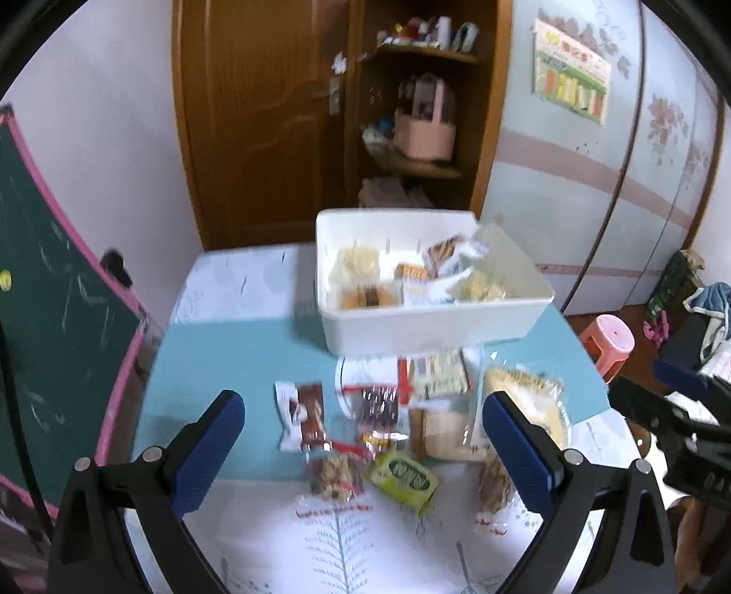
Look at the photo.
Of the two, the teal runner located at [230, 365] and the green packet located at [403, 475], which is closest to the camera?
The green packet
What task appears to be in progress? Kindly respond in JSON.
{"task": "moving packaged snacks between the table and a container", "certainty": "likely"}
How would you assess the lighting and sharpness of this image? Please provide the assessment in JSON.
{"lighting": "bright indoor light", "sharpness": "somewhat soft, with fine print hard to read"}
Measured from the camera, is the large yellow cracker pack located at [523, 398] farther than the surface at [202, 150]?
Nope
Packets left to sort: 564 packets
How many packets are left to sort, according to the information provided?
There are 564 packets left to sort.
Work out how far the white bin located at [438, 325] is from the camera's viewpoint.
327 millimeters
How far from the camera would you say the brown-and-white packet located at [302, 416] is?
276 millimeters
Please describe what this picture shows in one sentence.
The picture shows a gripper above a cloth-covered table in a room, with assorted packaged foods lying on the cloth and more in a white container.
